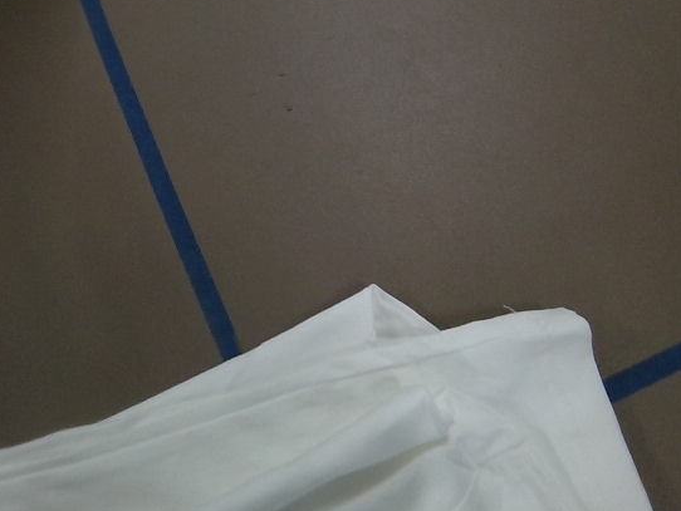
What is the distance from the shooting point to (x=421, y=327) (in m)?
0.254

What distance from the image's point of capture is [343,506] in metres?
0.234

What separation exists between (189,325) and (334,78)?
0.474ft

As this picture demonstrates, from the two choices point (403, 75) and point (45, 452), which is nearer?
point (45, 452)

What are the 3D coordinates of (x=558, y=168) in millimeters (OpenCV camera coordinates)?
(102, -41, 274)

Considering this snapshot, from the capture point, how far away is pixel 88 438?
9.85 inches

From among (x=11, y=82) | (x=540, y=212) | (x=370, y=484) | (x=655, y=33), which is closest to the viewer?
(x=370, y=484)

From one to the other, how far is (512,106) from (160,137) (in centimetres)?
17.7

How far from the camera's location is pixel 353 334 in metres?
0.255

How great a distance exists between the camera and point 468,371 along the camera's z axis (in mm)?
246

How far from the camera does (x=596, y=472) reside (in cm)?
22.9

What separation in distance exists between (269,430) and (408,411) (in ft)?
0.196

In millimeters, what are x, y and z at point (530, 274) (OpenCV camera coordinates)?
(85, 8, 260)

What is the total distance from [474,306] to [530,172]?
0.234 feet

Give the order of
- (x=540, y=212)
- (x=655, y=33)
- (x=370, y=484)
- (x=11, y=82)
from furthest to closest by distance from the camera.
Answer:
(x=11, y=82)
(x=655, y=33)
(x=540, y=212)
(x=370, y=484)

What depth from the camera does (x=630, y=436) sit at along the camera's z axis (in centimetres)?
23.4

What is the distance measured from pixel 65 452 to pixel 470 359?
0.586 feet

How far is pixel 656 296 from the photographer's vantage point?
251 millimetres

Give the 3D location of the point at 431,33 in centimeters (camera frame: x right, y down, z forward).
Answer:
(4.7, -11.6, 30.4)

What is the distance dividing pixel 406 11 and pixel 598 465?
23.6 centimetres

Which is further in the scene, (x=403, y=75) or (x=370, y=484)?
(x=403, y=75)

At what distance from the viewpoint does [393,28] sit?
0.307 meters

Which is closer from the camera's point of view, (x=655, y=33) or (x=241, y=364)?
(x=241, y=364)
